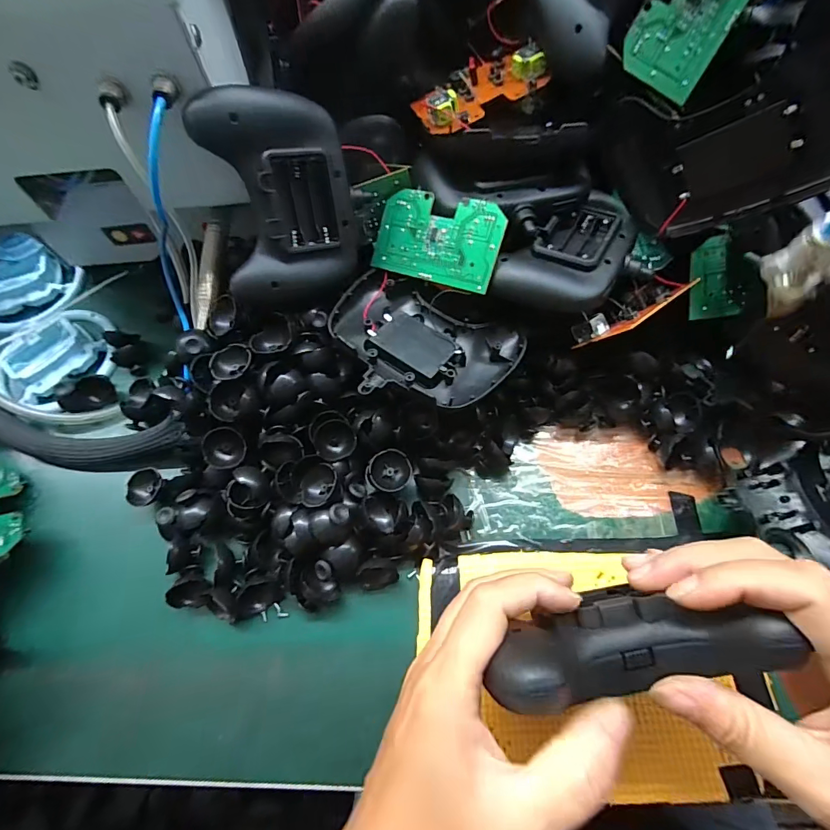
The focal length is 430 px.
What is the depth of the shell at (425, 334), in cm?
28.5
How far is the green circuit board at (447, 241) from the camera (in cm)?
28.6
